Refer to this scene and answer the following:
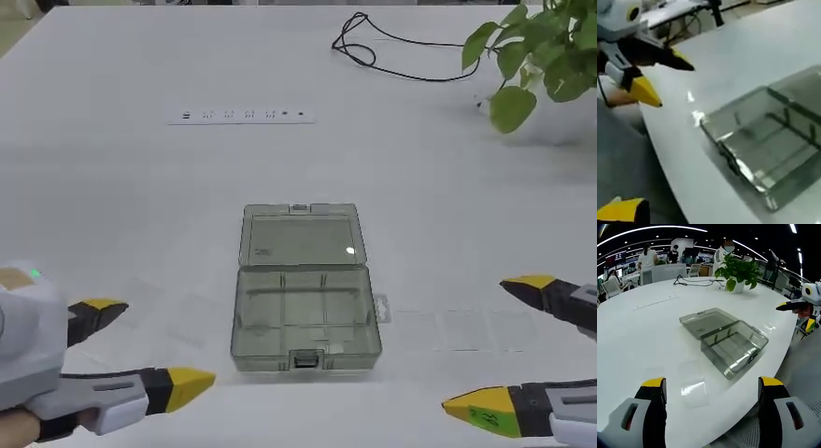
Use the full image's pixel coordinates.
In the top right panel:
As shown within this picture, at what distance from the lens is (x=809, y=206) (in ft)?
0.722

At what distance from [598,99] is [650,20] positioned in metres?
0.759

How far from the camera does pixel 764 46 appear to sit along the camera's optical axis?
0.606m

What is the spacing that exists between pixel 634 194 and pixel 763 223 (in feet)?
0.584

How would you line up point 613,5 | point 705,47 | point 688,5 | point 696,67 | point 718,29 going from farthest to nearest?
point 688,5, point 718,29, point 705,47, point 696,67, point 613,5

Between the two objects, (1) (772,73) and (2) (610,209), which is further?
(1) (772,73)

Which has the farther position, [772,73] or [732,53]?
[732,53]

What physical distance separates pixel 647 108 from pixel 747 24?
1.735ft

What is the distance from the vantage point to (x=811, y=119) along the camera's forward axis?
27.5 centimetres

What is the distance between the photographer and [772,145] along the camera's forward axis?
1.014 feet

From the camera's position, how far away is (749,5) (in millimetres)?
4606

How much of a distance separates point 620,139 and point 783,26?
1.989 feet

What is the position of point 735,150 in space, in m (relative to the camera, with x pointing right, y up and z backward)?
(0.035, -0.053, -0.329)

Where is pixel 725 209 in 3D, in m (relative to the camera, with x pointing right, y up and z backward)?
(0.014, -0.111, -0.258)

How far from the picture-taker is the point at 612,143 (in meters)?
0.346

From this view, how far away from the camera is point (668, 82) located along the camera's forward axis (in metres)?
0.608

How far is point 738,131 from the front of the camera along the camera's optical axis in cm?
36.0

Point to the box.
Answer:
(767, 142)
